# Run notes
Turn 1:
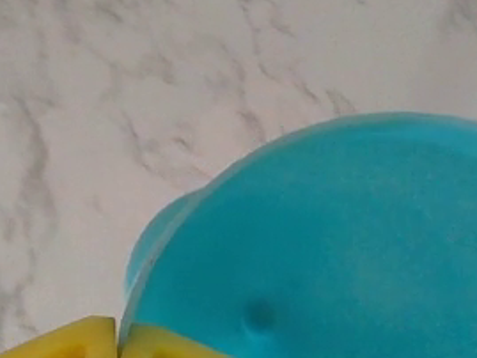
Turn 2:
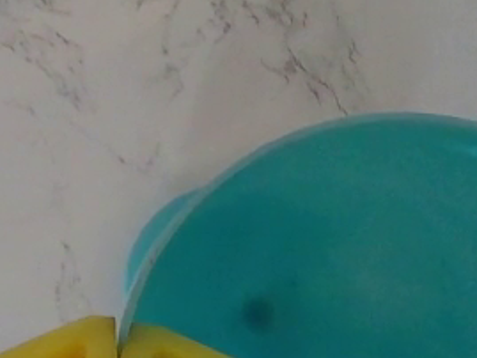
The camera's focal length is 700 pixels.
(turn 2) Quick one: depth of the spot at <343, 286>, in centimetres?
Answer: about 13.8 cm
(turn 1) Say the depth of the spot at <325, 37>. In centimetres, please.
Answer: about 43.9 cm
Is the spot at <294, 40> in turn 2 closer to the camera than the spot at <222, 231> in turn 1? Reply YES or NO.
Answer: NO
